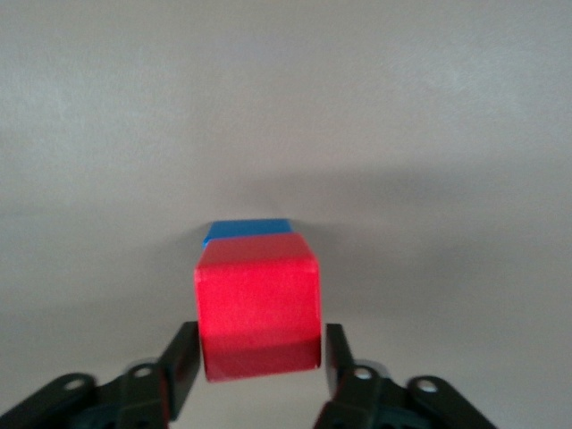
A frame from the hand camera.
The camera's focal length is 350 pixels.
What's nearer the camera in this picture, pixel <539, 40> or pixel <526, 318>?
Pixel <539, 40>

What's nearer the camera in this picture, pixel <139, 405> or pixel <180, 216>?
Pixel <139, 405>

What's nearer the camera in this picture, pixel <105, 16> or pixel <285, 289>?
Pixel <285, 289>

